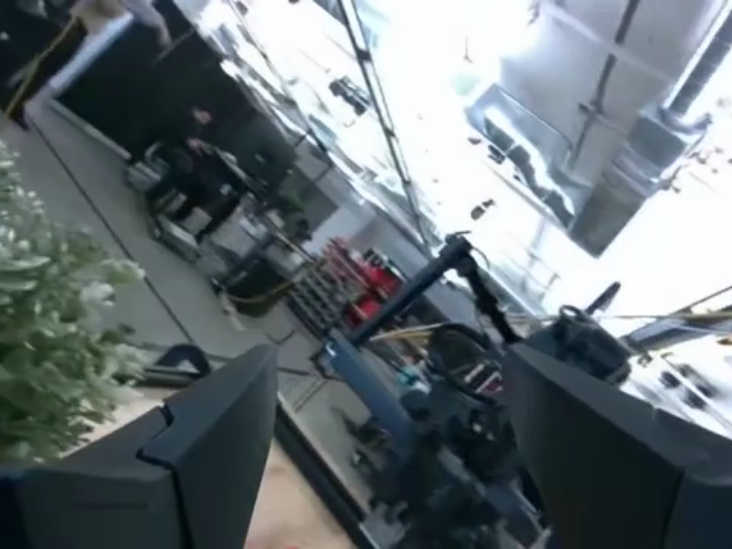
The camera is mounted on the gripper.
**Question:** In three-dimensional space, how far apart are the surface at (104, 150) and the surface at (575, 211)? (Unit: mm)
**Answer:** around 4629 mm

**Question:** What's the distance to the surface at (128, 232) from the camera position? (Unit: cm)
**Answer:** around 391.2 cm

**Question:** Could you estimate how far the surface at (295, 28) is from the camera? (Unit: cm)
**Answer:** around 484.3 cm

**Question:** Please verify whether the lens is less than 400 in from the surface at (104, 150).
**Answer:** yes

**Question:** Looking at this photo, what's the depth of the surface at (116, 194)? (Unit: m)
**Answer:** around 4.403 m

